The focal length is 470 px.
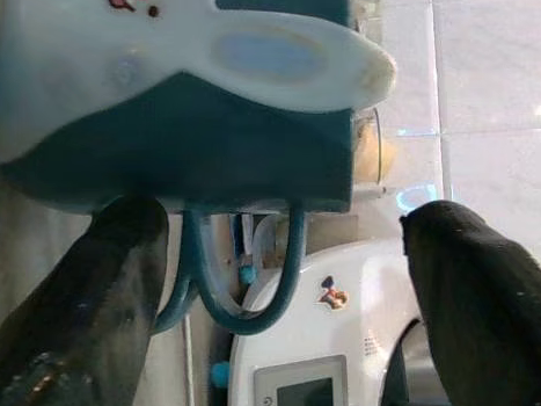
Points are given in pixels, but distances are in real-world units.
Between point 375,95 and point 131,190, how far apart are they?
5.7 cm

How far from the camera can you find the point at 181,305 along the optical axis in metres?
0.114

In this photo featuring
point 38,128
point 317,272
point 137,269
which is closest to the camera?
point 137,269

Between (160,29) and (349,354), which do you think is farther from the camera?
(349,354)

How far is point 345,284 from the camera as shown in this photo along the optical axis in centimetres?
34.4

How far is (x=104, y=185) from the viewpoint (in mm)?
104

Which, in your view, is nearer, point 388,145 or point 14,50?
point 14,50

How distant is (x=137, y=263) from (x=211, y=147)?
35 millimetres

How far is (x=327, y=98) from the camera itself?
9.5 centimetres

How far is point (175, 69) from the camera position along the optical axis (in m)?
0.094

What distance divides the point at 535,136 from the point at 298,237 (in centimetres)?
59.0

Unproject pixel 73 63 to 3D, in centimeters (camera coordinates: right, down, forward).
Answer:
(-4.0, -2.9, 9.4)

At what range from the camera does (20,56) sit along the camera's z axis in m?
0.093

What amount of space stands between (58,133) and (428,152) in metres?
0.567

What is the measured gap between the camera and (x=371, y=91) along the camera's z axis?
0.094 metres

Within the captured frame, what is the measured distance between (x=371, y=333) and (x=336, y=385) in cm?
4.5

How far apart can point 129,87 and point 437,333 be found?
3.01 inches

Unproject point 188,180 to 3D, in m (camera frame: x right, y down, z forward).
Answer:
(-0.019, -0.005, 0.106)

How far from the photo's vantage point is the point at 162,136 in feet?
0.329

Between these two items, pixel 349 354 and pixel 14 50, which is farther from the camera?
pixel 349 354

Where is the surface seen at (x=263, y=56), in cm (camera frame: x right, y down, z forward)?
(-0.1, -2.9, 9.3)

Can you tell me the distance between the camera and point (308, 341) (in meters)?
0.337

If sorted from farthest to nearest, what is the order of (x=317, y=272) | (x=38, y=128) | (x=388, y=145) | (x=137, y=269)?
(x=388, y=145) > (x=317, y=272) > (x=38, y=128) > (x=137, y=269)
